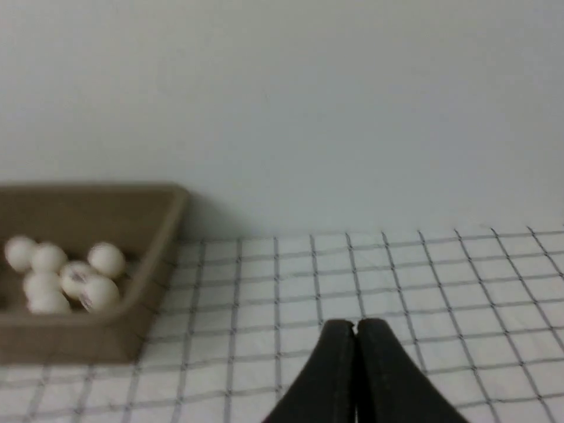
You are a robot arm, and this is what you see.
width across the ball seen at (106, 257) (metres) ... 0.05
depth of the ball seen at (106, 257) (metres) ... 0.63
